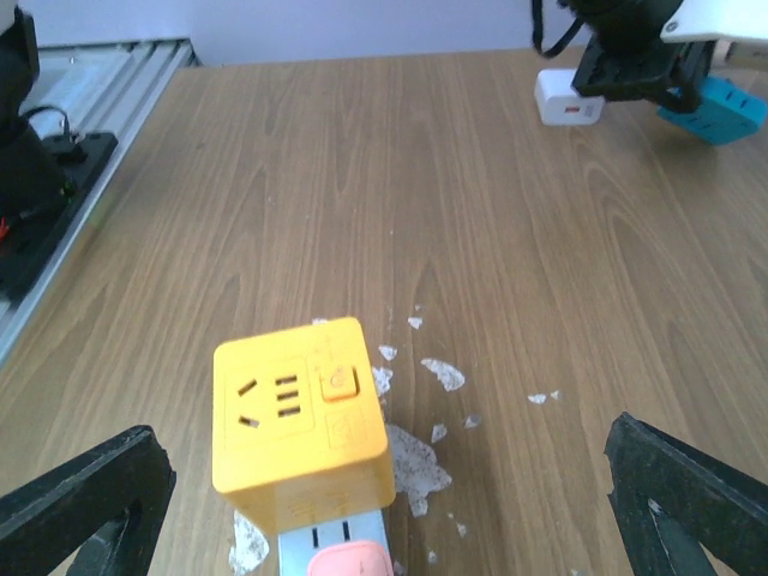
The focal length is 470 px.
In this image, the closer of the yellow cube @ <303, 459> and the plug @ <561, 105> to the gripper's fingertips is the yellow cube.
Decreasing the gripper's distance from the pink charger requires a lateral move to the left.
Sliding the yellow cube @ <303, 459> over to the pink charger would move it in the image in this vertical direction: down.
